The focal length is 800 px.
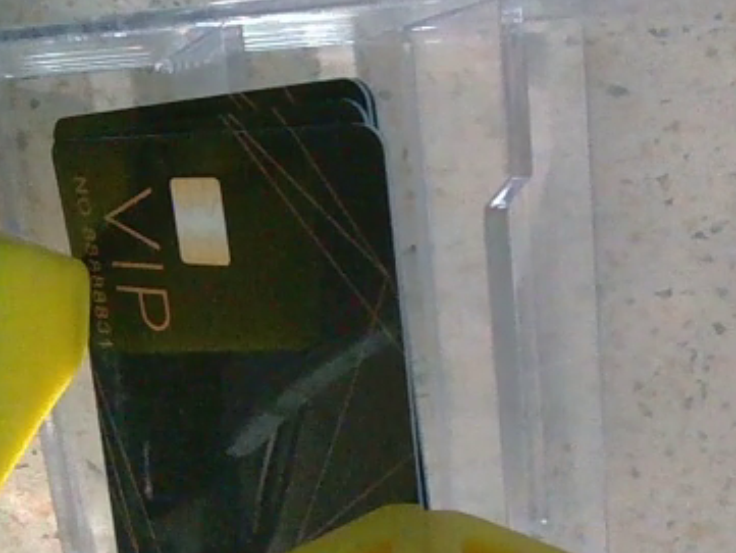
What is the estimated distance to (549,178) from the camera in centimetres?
15.3

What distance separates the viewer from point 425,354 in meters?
0.160

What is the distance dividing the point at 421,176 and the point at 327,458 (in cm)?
6.2

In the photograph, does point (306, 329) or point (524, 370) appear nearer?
point (306, 329)

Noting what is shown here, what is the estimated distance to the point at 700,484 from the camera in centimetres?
16.8

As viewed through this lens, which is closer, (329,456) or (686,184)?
(329,456)

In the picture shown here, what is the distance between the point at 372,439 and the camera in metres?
0.109

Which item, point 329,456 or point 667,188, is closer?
point 329,456

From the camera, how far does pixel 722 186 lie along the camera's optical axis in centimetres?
15.5

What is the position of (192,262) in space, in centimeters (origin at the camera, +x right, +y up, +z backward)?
(-2.4, 0.2, -11.2)

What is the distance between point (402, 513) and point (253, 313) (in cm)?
3.6

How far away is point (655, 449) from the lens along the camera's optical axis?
0.166m

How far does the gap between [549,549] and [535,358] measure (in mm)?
84

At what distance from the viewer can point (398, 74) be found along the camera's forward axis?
0.148m

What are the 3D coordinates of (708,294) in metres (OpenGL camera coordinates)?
(0.070, -0.004, -0.159)

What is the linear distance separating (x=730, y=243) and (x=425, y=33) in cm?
7.5

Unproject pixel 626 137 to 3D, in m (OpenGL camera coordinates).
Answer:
(0.051, 0.027, -0.152)

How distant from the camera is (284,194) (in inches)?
4.13

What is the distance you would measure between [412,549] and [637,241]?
0.098m

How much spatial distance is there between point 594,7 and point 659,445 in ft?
0.298

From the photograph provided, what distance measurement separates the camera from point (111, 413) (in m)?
0.122
